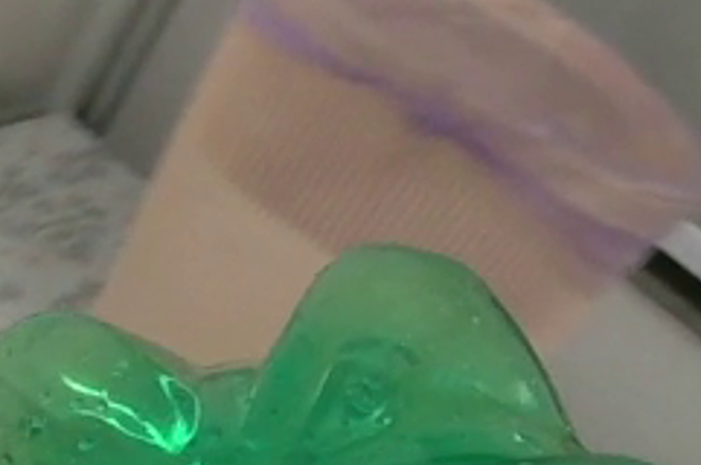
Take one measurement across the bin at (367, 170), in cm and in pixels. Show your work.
Actual size ≈ 21.8 cm
Edge pixels: (194, 90), (618, 280)
Size in the image = √((618 − 194)² + (280 − 90)²) = 465 px
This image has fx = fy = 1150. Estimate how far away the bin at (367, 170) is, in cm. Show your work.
Depth = focal length × actual size / size in the image = 1150 × 21.8 / 465 = 53.9 cm
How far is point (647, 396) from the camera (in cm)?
88.0
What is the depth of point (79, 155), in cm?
88.1
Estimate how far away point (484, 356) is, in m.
0.076
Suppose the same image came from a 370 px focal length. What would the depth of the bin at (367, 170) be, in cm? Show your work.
Depth = focal length × actual size / size in the image = 370 × 21.8 / 465 = 17.3 cm
